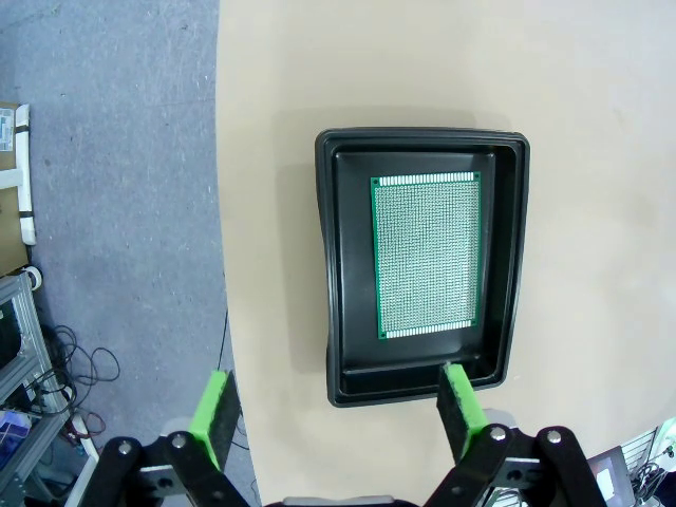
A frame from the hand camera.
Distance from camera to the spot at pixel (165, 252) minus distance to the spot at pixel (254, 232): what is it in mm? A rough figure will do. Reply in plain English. About 856 mm.
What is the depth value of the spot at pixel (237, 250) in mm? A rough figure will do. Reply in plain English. Around 254 mm.
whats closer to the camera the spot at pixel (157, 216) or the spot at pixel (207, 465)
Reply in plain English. The spot at pixel (207, 465) is nearer the lens.
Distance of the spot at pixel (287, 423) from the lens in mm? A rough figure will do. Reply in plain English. Around 298 mm.
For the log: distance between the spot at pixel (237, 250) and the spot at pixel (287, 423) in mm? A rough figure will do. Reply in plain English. I get 152 mm.
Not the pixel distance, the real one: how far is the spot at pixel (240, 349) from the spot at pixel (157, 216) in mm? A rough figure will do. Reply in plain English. Straight line: 952 mm.
